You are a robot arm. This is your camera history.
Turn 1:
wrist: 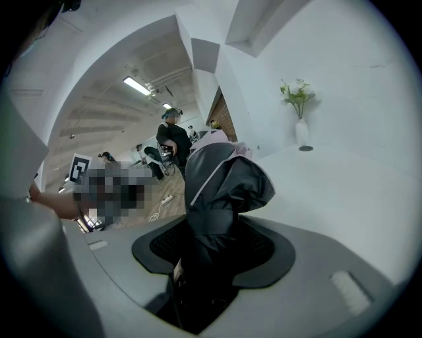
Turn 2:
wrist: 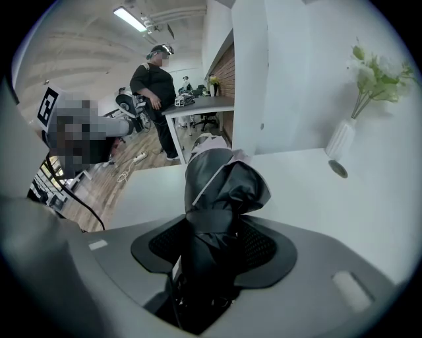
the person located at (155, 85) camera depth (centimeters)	79.0
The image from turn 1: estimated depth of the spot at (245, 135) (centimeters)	73.4
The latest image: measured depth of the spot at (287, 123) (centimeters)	35.2
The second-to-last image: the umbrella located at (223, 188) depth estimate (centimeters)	9.2
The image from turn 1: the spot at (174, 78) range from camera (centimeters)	220.3
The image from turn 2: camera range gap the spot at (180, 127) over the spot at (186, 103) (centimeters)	170.4
